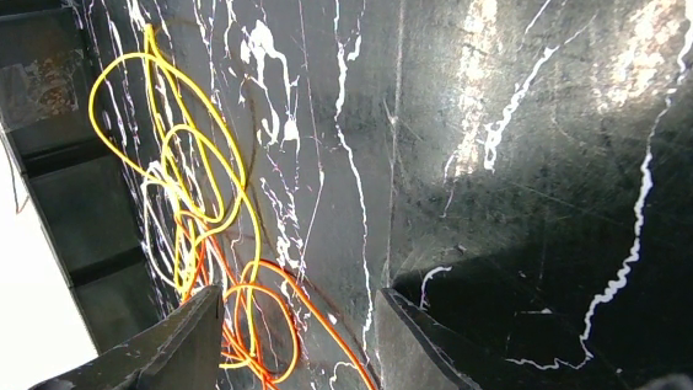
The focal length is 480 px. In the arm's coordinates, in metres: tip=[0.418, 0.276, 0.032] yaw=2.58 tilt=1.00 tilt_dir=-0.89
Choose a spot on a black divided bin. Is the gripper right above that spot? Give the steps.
Black divided bin: pixel (22, 38)
Going straight down, the gripper lands at: (355, 268)
Offset right in the image ≈ -0.325 m
Offset up in the image ≈ 0.024 m
Image right, in the arm's axes = (cos(yaw), sin(yaw)) = (cos(2.58), sin(2.58)) = (-0.846, 0.533)
Image up, in the arm's axes = (-sin(yaw), cos(yaw)) = (-0.533, -0.846)
Move = offset right · image right + offset up · image up = -0.325 · (-0.846, 0.533) + 0.024 · (-0.533, -0.846) = (0.262, -0.194) m
Target = tip + move = (0.418, 0.276) + (0.262, -0.194) = (0.680, 0.082) m
Length of the move = √(0.262² + (-0.194)²) = 0.326 m
Lined up (within 0.02 m)? 0.326 ≥ 0.02, so no
